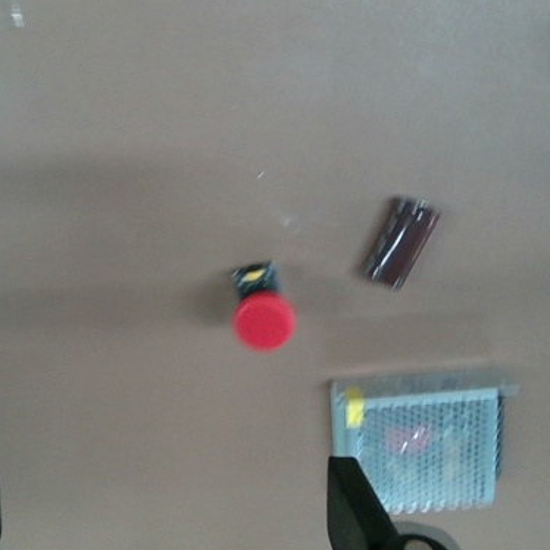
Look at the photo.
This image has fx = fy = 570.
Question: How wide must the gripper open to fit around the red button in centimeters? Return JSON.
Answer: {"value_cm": 3.8}

